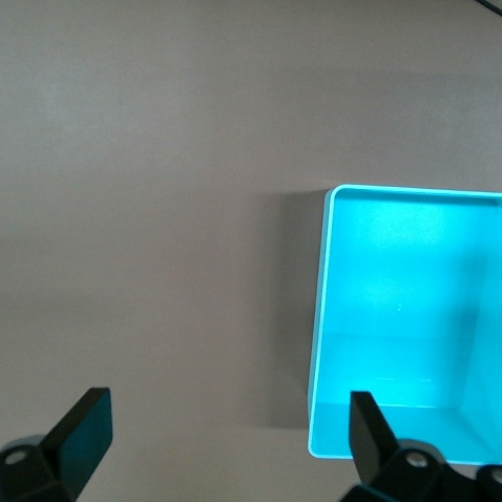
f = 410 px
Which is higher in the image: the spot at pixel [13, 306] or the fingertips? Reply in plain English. The spot at pixel [13, 306] is higher in the image.
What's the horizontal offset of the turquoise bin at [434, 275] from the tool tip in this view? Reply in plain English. 0.232 m to the right or so.
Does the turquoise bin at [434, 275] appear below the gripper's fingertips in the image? No.
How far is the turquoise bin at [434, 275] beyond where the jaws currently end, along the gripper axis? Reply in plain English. Still 0.344 m.
